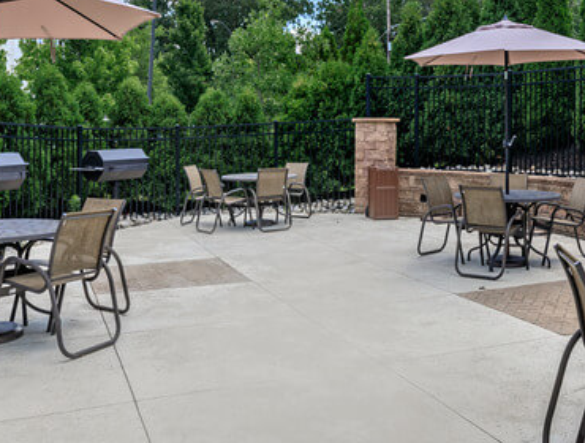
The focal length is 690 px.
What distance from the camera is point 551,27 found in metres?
15.1

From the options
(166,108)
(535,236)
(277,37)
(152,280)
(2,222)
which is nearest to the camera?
(2,222)

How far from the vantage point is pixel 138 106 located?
1314cm

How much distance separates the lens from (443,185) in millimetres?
8059

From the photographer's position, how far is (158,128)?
12.2m

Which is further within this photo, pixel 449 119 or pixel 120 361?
pixel 449 119

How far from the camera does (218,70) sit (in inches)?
1225

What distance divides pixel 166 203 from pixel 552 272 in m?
7.11

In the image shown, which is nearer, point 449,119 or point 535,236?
point 535,236

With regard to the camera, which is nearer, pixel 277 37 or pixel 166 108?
pixel 166 108

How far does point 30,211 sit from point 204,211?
302 centimetres

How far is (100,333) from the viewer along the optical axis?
17.2 feet

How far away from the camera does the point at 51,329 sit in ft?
17.4

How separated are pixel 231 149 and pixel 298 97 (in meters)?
2.03

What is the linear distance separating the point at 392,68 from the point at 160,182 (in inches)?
208

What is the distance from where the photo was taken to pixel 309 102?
1365 centimetres

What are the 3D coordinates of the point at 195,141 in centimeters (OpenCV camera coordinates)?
(-179, -152, 1285)

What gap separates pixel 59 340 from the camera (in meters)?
4.59

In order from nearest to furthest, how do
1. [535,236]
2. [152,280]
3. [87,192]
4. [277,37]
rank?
[152,280] → [535,236] → [87,192] → [277,37]

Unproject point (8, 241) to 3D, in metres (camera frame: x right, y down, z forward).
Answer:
(-1.86, 0.11, 4.71)

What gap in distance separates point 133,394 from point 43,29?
382 centimetres

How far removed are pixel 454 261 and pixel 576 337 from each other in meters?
4.71

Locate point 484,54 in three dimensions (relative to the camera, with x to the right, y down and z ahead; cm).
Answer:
(242, -210, 831)
